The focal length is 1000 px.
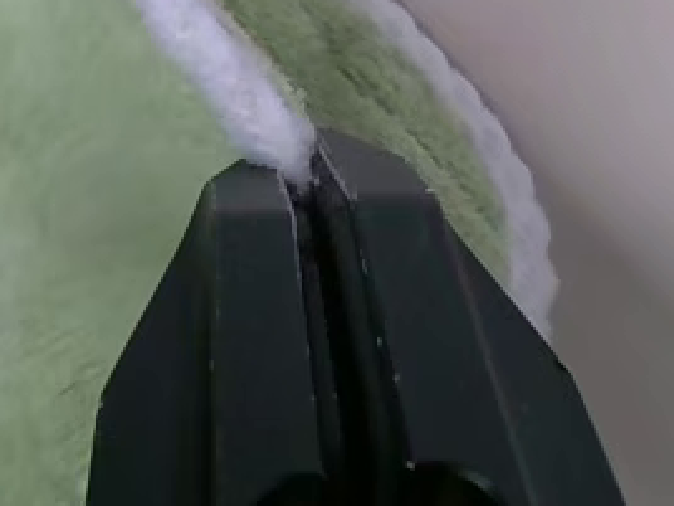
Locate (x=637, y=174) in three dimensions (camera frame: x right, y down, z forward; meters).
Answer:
(0.045, -0.012, 0.159)

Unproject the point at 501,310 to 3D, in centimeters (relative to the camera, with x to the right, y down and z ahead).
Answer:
(1.1, 0.4, 7.2)

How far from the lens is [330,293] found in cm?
7.5

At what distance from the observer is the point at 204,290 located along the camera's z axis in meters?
0.071

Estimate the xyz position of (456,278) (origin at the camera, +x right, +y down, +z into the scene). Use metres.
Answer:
(0.008, 0.002, 0.072)

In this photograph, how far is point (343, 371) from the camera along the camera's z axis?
0.231 feet

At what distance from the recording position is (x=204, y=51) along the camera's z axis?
94 millimetres

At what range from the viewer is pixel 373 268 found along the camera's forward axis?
7.1cm

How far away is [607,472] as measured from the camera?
0.215ft

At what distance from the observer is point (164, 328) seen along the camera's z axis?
0.225 ft

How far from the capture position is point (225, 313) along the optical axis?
67 millimetres

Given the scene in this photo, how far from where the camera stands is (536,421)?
6.6 centimetres
